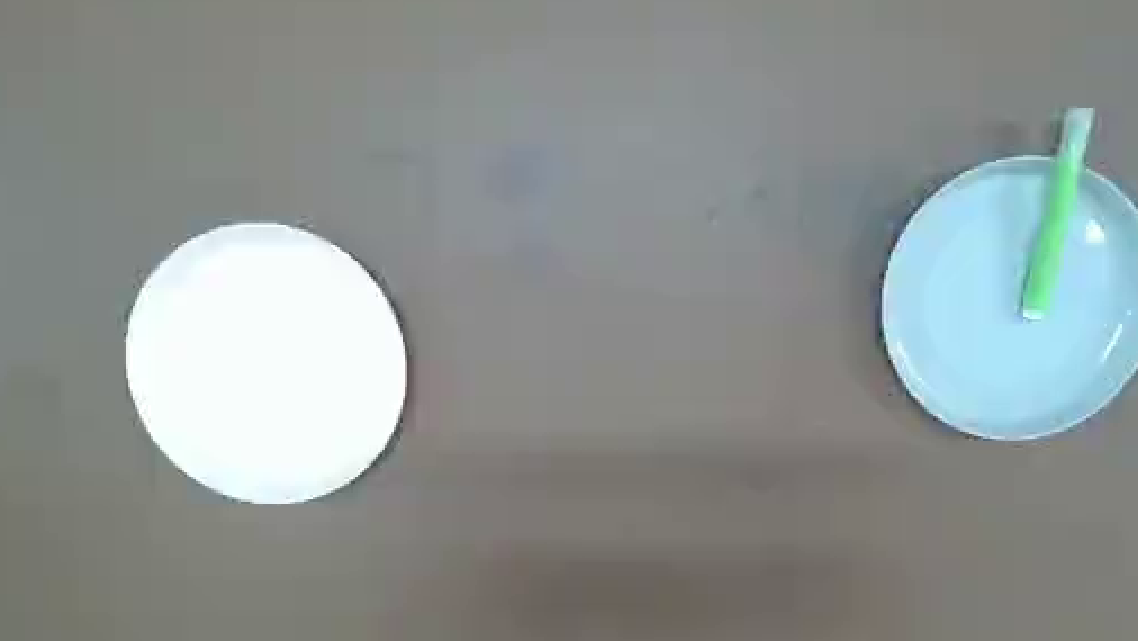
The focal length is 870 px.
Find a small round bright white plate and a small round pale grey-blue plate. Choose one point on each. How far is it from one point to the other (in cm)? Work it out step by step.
Small round bright white plate: at (266, 363), depth ≈ 58.4 cm
Small round pale grey-blue plate: at (979, 376), depth ≈ 58.6 cm
Offset in the image plane ≈ 48.0 cm
Depth offset = 58.6 - 58.4 = 0.2 cm
Distance = √(offset in the image plane² + depth offset²) = √(48.0² + 0.2²) = 48.0 cm
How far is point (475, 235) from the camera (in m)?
0.57
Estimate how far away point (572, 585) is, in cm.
61.2
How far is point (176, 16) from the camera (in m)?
0.55
